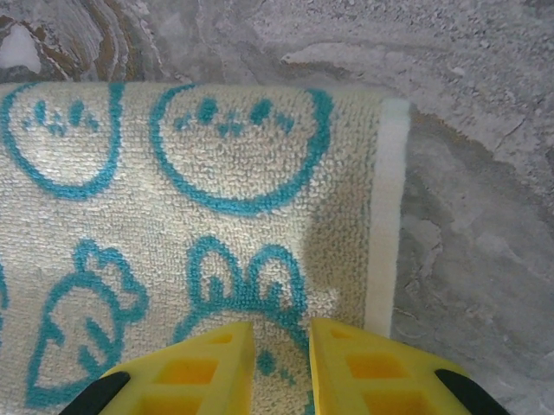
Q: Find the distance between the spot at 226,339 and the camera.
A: The spot at 226,339 sits about 8.0 cm away.
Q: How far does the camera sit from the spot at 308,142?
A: I'd estimate 8.7 cm.
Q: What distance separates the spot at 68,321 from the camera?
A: Depth: 11.8 cm.
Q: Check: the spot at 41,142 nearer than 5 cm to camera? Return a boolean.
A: false
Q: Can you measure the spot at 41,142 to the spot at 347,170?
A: Roughly 9.6 cm in a straight line.
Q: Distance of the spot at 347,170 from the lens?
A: About 8.7 cm.
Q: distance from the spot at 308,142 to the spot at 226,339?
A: Around 5.3 cm.
